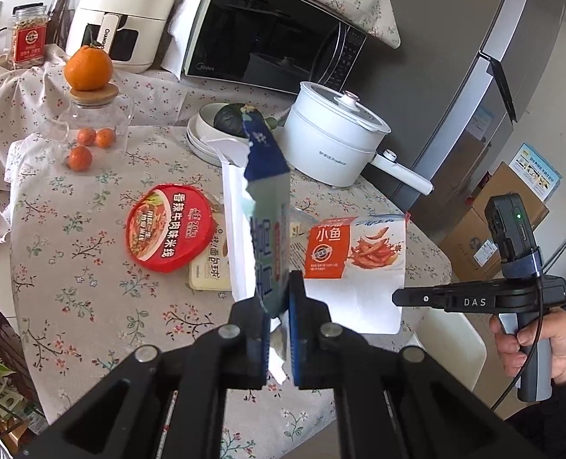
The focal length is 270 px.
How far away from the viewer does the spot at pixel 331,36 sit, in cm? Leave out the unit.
55
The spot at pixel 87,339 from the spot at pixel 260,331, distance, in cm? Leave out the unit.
23
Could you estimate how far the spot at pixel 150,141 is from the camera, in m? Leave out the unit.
0.46
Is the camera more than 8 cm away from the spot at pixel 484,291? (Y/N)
Y
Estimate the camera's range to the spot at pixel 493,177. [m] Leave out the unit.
1.02
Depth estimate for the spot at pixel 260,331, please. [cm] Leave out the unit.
8
